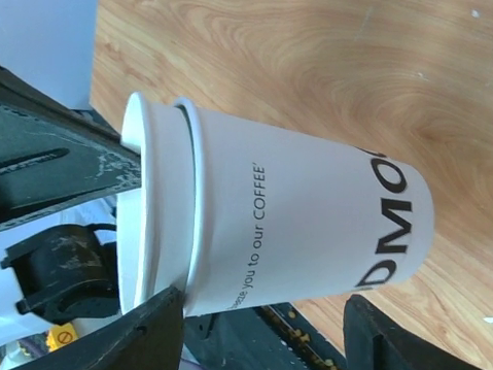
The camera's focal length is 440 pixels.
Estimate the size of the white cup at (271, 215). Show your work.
Physical size ≈ 14.7 cm
Edges: (119, 201), (432, 231)
Size in the image = √((432 − 119)² + (231 − 201)²) = 314 px
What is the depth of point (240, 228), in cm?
14.6
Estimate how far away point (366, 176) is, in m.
0.183
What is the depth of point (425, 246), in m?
0.199
